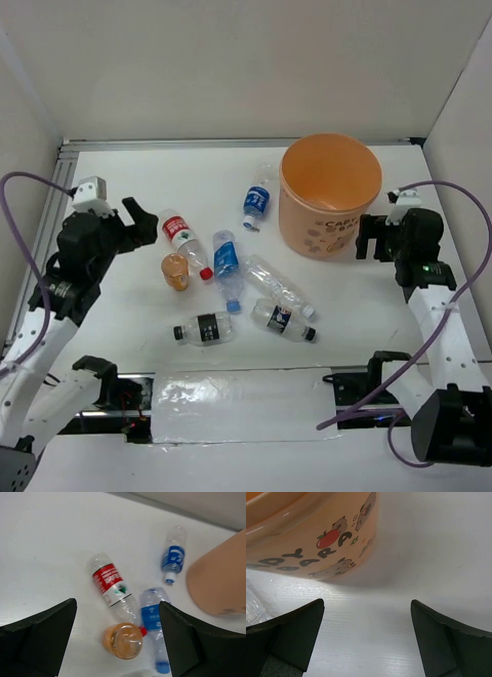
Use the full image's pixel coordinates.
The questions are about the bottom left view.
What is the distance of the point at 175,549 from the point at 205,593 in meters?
0.157

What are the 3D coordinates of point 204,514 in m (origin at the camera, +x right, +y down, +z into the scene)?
(0.371, -0.325, 0.681)

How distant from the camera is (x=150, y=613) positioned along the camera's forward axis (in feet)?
1.269

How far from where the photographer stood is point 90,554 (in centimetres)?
41.7

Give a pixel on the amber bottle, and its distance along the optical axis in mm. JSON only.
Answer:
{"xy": [123, 640], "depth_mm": 260}

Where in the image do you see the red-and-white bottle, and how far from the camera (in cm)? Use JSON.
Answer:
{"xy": [111, 586], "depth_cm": 34.5}

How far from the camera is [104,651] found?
35.2 centimetres

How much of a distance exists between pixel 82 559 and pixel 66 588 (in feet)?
0.301

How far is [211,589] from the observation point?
42.3 cm

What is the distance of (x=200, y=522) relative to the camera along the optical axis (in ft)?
2.148

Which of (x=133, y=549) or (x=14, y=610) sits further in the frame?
(x=133, y=549)

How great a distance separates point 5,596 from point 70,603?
0.271 m

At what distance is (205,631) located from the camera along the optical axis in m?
0.073

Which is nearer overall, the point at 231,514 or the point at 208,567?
the point at 208,567

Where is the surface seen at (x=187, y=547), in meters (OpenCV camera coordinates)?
(0.244, -0.145, 0.570)

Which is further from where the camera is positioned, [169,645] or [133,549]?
[133,549]

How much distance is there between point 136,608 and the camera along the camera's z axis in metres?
0.365

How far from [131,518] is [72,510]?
19.0cm

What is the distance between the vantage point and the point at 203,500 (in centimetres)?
61.0
